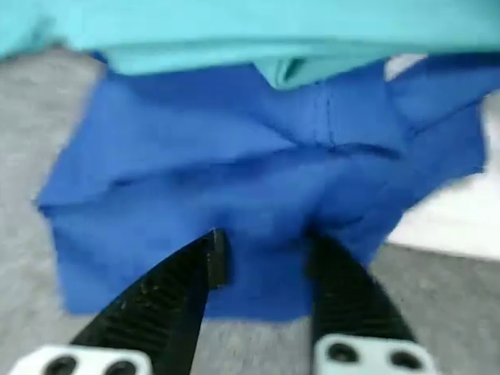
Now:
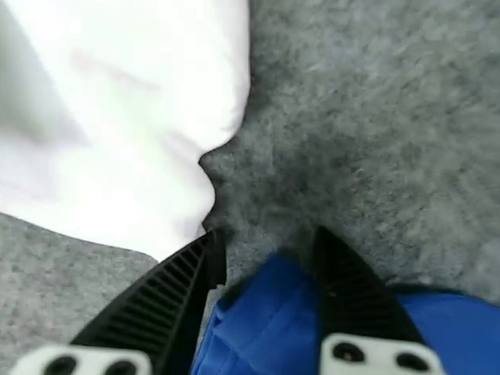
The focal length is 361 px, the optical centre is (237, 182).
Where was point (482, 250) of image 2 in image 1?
out of view
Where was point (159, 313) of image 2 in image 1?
on the gripper
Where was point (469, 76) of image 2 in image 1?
out of view
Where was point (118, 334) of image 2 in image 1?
on the gripper
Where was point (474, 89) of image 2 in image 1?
out of view
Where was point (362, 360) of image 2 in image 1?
on the gripper
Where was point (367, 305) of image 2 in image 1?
on the gripper
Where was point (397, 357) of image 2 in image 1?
on the gripper
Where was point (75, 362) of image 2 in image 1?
on the gripper
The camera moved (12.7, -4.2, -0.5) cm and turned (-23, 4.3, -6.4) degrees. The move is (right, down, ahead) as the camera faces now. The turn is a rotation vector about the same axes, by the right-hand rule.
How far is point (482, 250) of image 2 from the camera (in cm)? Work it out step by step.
Match in image 1: out of view, so can't triangulate
Estimated depth ≈ 13.2 cm
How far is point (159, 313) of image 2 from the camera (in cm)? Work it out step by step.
Match in image 1: it moves with the camera, so can't triangulate
Estimated depth ≈ 9.0 cm
